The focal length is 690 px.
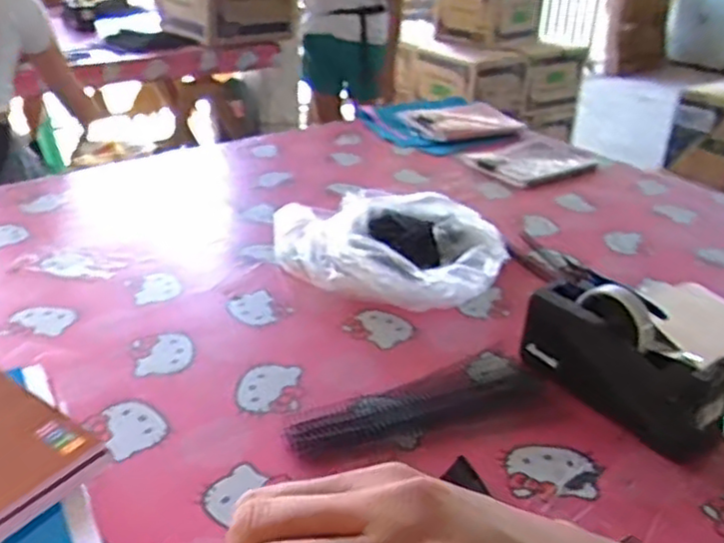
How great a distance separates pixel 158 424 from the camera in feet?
2.221

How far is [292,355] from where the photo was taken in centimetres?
80.1

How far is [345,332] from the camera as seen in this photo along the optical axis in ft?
2.751

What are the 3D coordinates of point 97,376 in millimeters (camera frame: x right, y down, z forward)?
(-284, 113, 733)

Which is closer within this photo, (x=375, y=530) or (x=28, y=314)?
(x=375, y=530)

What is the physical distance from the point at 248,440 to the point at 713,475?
1.410ft

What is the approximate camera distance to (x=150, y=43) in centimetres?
243.7

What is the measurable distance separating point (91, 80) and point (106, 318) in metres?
1.491

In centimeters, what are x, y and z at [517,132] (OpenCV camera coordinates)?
(33.0, -29.6, 149.7)

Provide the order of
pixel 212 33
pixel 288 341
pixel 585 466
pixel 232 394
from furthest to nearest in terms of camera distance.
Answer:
pixel 212 33 > pixel 288 341 > pixel 232 394 > pixel 585 466

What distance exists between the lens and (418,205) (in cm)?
104.3

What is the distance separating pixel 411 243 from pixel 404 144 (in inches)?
23.49

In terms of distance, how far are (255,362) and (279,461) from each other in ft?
0.547

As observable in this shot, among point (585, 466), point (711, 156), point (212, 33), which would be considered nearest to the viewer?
point (585, 466)

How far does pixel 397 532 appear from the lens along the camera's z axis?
6.79 inches

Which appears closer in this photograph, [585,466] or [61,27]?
[585,466]

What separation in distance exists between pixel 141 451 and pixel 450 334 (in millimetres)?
383

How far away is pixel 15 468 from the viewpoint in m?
0.531

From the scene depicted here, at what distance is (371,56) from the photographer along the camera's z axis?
2.518m

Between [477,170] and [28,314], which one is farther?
[477,170]

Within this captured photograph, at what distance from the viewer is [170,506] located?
1.946ft

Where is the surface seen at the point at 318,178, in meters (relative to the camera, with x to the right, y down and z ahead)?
(-0.082, -0.174, 1.296)

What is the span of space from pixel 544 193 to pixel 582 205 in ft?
0.229
